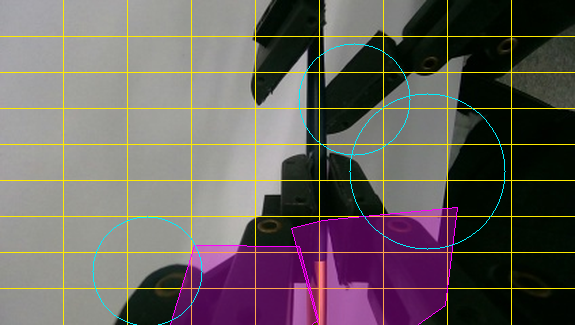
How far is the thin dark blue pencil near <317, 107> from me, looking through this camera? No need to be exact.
9 cm
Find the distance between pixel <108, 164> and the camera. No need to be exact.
18 cm
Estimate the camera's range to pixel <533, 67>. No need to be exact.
83 cm
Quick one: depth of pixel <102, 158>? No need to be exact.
18 cm
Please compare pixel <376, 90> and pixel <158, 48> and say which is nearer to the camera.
pixel <376, 90>
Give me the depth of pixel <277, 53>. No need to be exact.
8 cm
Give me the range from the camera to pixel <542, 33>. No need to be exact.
8 cm
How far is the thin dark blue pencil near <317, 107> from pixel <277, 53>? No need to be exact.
2 cm
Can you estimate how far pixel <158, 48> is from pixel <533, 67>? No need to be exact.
103 cm
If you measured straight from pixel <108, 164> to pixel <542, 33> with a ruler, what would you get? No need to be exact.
21 cm
